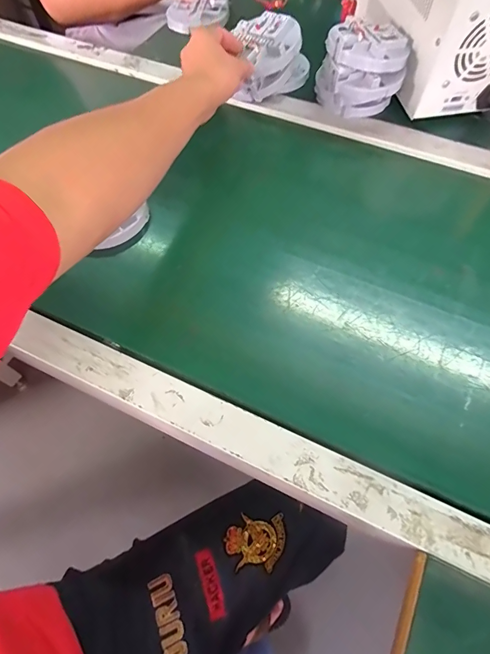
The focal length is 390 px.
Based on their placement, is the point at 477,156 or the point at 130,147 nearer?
the point at 130,147

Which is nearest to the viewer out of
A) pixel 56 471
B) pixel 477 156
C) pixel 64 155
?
pixel 64 155

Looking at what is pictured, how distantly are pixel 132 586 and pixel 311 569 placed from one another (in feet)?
0.714

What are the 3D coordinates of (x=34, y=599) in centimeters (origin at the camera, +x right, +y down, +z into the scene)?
(-22.5, 29.0, 41.5)

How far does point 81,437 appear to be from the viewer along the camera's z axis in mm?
1061

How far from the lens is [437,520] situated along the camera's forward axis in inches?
11.94

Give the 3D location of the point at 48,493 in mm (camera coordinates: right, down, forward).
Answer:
(-512, 434, 1018)

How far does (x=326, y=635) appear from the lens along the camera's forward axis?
85.5 centimetres

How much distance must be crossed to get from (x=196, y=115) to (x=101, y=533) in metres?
1.016

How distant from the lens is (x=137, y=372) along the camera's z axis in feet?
1.193

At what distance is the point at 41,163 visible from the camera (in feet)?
0.869

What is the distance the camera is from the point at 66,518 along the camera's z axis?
1.014 m

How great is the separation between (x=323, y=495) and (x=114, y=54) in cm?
71.1

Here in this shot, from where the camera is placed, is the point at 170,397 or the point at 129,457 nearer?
the point at 170,397

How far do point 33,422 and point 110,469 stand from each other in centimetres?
23.8

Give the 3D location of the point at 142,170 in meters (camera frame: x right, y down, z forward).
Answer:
(-0.087, -0.133, 0.331)

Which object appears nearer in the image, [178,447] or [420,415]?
[420,415]

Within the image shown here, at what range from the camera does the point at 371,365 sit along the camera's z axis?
377 millimetres

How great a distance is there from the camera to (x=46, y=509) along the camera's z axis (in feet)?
3.305

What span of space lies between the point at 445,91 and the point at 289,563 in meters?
0.623

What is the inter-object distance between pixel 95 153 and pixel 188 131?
0.148m

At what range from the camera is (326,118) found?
0.553 meters

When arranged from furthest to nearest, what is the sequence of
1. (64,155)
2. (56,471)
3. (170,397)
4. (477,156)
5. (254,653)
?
(56,471), (254,653), (477,156), (170,397), (64,155)
